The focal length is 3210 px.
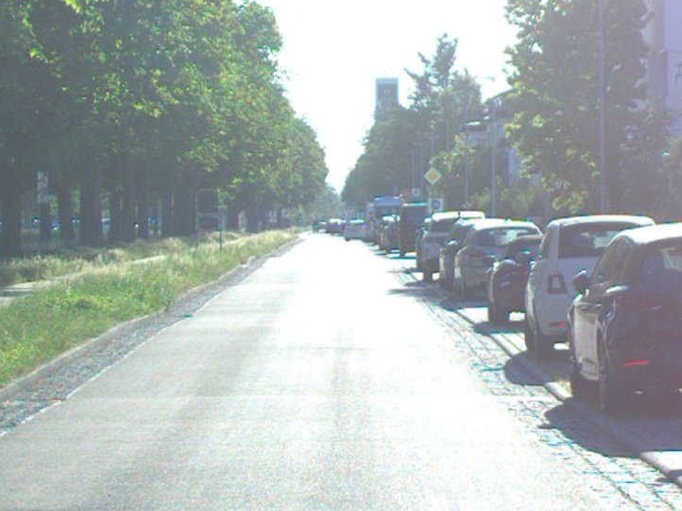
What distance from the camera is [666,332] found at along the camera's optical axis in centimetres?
2407

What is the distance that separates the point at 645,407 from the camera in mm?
24457

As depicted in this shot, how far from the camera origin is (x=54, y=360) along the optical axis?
3097cm

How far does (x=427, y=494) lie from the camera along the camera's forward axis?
1673 centimetres

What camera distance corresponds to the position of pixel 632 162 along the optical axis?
76993 millimetres

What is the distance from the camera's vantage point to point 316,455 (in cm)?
1909

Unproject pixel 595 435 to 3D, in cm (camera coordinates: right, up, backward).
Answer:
(174, -122, -2194)

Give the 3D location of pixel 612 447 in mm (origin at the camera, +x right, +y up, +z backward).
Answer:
(1729, -1214, -20462)

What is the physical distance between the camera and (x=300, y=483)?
17298mm

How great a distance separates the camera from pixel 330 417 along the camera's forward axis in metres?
23.2

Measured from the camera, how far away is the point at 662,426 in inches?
878

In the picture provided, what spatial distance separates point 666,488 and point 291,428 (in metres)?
4.91

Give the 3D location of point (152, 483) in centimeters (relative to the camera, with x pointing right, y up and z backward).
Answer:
(-103, -123, -1747)
